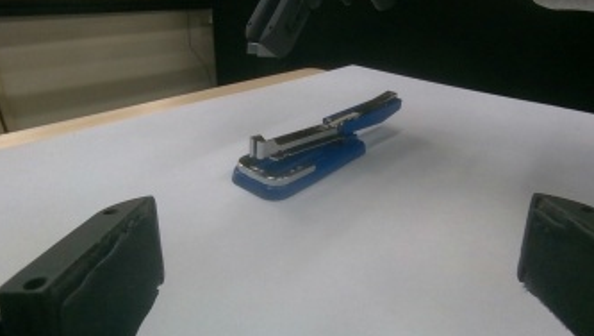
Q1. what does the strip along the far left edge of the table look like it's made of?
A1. Light wood

Q2. how far is the spot at (343, 29) from the stapler at (307, 151) in real life
Answer in m. A rough figure will do. Digits only.
A2. 0.78

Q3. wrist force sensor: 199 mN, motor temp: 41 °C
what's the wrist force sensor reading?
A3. The wrist force sensor reads 199 mN.

Q4. What distance separates the spot at (330, 100) from the camera (m)? A rough figure will do. Digits only.
A4. 0.53

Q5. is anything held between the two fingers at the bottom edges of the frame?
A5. No, there's nothing gripped between them.

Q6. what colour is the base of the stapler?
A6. Blue

Q7. Out of the stapler at (307, 151) and the spot at (211, 50), which is closer in?
A7. stapler at (307, 151)

